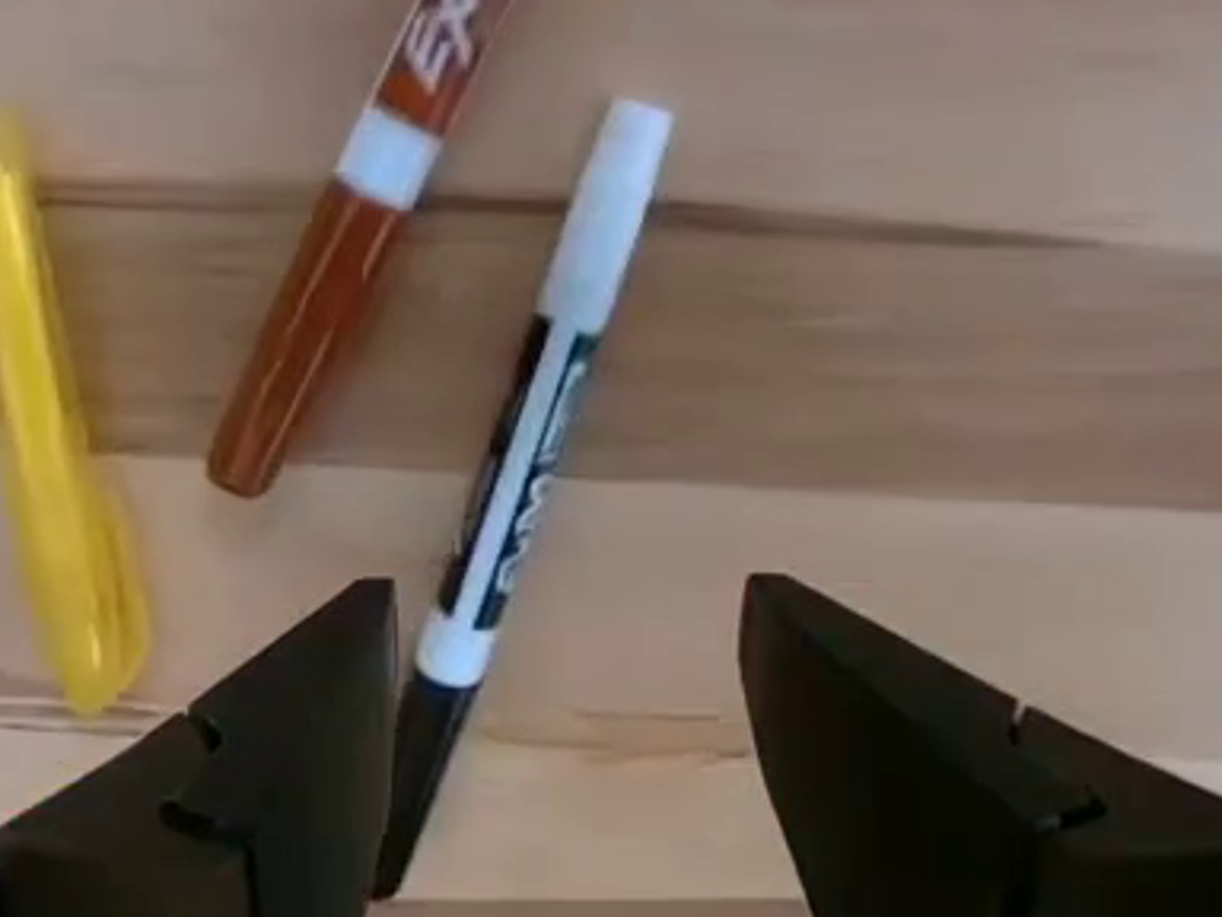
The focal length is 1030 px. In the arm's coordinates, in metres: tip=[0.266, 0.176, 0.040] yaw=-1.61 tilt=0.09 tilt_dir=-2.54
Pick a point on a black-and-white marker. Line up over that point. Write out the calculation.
Black-and-white marker: pixel (529, 488)
Going straight down, the gripper lands at: (535, 440)
Offset right in the image ~ -0.001 m
Offset up in the image ~ -0.007 m
Image right, in the arm's axes = (cos(yaw), sin(yaw)) = (cos(-1.61), sin(-1.61)) = (-0.039, -0.999)
Image up, in the arm's axes = (-sin(yaw), cos(yaw)) = (0.999, -0.039)
Move = offset right * image right + offset up * image up = -0.001 * (-0.039, -0.999) + (-0.007) * (0.999, -0.039) = (-0.007, 0.001) m
Goal = tip + move = (0.266, 0.176) + (-0.007, 0.001) = (0.259, 0.177) m
Distance to move = sqrt((-0.007)**2 + 0.001**2) = 0.007 m
Lined up to begin with (within 0.02 m)? 0.007 < 0.02, so yes
